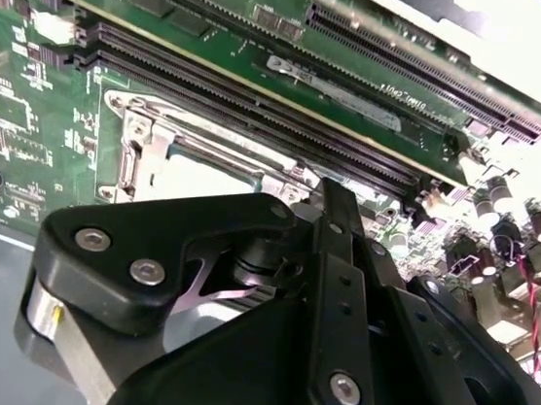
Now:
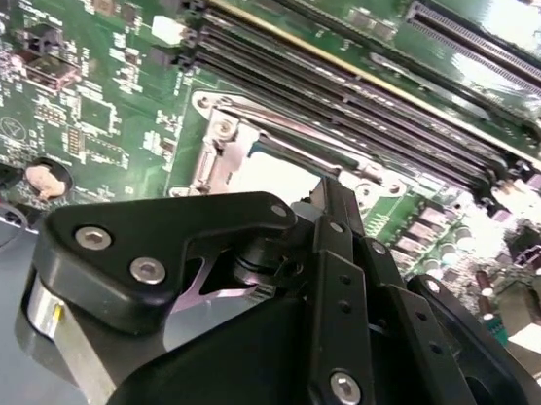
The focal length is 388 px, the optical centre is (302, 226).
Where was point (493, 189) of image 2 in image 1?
[418, 200]
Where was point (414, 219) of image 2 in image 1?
hidden
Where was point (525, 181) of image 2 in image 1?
[447, 193]
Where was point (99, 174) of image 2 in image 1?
[26, 170]
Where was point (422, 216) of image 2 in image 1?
hidden
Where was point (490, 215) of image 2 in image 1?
[415, 225]
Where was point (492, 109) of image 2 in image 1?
[412, 116]
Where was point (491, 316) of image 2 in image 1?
hidden
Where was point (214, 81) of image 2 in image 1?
[124, 79]
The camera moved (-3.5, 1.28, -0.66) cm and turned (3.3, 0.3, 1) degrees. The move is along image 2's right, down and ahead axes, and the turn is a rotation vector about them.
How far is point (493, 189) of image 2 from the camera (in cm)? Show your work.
Match in image 1: (418, 200)
Lens distortion: small
Corrected for the turn = (418, 200) rotated by (-3.3, -0.3, -1) degrees = (415, 220)
Shift in x = 415 - 493 = -78 px
Pixels from centre = 415 - 302 = 113 px
Depth = (focal length * move right - pixels from centre * move ahead) / shift = (388 * (-3.5) - 113 * (-0.66)) / (-78) = (-1358 - (-74.58)) / (-78) = -1283.42 / (-78) = 16.5 cm
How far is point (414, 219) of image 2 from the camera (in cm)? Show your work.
Match in image 1: hidden, so can't triangulate
Depth by eye ≈ 18.6 cm
